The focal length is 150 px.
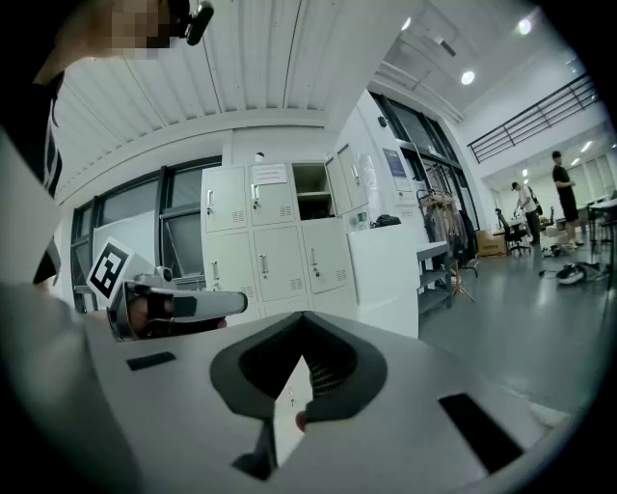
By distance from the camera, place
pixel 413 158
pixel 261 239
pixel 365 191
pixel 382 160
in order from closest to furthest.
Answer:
pixel 365 191
pixel 261 239
pixel 382 160
pixel 413 158

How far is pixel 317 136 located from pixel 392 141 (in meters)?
1.258

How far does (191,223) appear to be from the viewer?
150.7cm

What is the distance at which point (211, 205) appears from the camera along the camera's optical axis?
804 millimetres

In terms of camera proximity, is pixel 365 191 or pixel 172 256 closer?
pixel 365 191

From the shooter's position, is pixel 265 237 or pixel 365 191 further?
pixel 265 237

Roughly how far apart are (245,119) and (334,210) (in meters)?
1.490

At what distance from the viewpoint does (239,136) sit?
4.485 ft

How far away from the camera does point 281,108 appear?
54.21 inches

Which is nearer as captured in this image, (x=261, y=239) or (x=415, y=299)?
(x=261, y=239)

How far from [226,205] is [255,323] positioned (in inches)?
35.92

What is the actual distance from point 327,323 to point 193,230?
1988 mm

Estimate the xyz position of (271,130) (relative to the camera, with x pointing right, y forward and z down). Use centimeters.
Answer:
(-40.5, 145.0, -131.6)

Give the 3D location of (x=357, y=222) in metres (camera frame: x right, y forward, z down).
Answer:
(0.380, 1.043, -0.150)

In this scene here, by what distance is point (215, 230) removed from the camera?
793 millimetres

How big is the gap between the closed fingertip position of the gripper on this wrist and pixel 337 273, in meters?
0.831

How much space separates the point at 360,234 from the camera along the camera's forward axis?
913 millimetres

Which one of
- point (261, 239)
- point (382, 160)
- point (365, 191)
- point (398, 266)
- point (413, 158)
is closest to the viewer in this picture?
point (365, 191)

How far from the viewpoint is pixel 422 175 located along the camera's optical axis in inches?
89.49

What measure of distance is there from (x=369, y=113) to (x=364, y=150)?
971 millimetres

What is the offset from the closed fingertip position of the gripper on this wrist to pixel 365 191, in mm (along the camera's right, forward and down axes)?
(342, 652, -339)

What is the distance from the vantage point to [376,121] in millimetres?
1809

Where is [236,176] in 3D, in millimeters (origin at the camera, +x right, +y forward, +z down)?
(-452, 856, -435)

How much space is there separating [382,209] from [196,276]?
6.760 feet

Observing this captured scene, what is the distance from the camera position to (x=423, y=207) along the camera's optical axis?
180.5 centimetres

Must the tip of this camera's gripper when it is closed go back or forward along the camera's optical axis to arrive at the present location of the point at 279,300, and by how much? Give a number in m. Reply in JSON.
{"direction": "forward", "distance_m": 0.707}

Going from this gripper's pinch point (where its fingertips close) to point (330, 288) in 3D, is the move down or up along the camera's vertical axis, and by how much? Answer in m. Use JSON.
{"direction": "down", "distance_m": 0.235}
